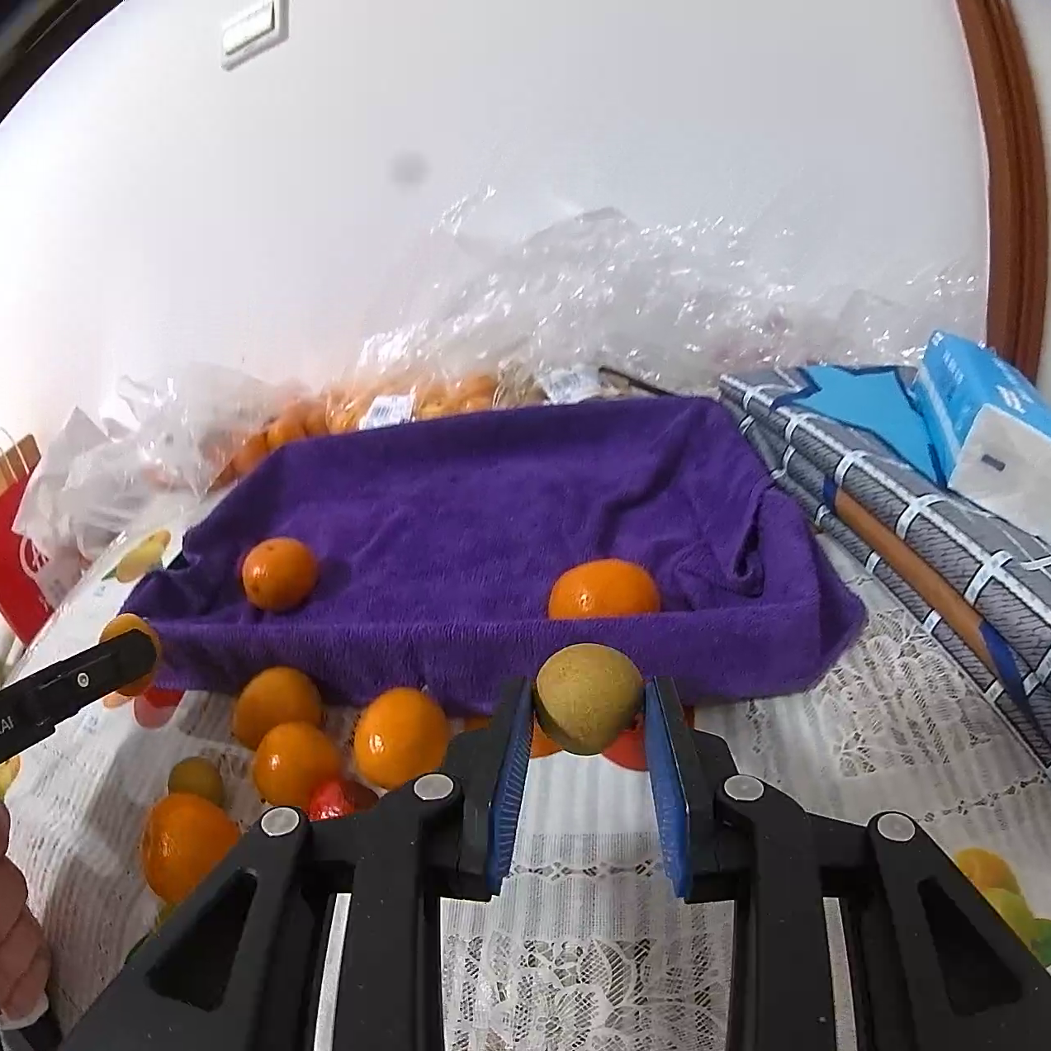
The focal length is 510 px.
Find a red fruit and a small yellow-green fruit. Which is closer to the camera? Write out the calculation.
Red fruit: at (339, 797), depth ≈ 13.2 cm
Small yellow-green fruit: at (589, 696), depth ≈ 11.2 cm
Compare the depths: 11.2 < 13.2
Closer to the camera: small yellow-green fruit
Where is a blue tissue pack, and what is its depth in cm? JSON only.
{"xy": [1001, 430], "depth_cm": 18.8}
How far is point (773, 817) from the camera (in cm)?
6.9
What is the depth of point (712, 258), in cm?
39.0
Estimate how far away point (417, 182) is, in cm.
36.8
